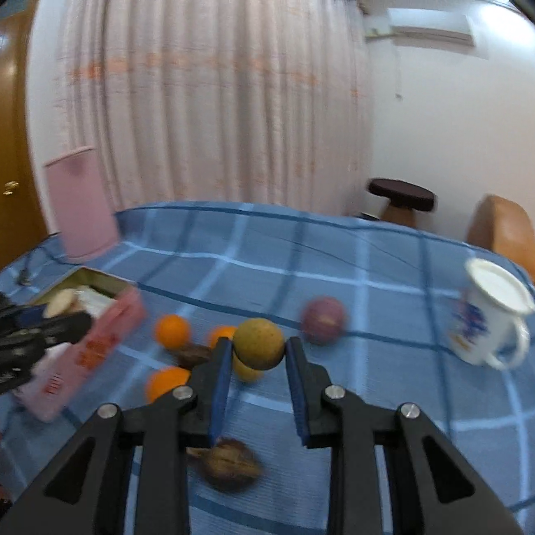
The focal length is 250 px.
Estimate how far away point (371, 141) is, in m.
2.046
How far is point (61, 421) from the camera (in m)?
0.165
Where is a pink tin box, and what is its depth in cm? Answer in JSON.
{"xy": [59, 376], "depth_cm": 17.9}
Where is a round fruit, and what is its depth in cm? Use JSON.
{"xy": [258, 340], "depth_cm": 11.4}
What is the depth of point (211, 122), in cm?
109.8
